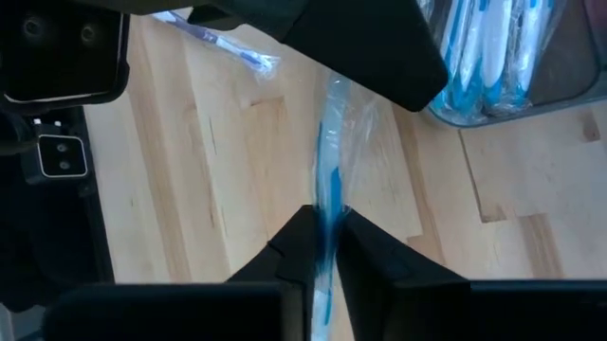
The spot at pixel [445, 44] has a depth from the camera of 20.6 centimetres.
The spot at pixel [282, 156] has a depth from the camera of 27.9 centimetres.
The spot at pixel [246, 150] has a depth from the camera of 28.9 centimetres.
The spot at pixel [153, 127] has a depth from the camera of 31.7 centimetres.
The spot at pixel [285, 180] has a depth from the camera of 27.8 centimetres.
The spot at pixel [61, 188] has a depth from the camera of 34.4 centimetres.
